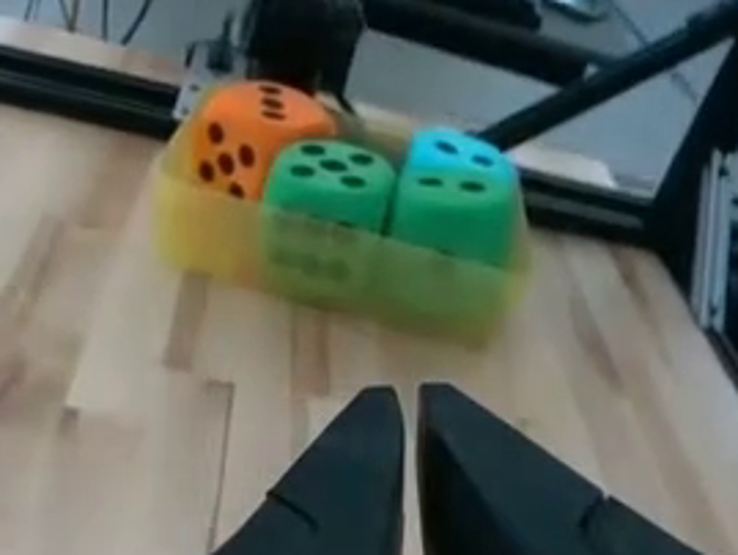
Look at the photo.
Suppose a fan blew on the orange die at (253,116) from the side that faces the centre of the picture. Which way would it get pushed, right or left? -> Left.
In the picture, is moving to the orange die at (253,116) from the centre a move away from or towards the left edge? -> Towards.
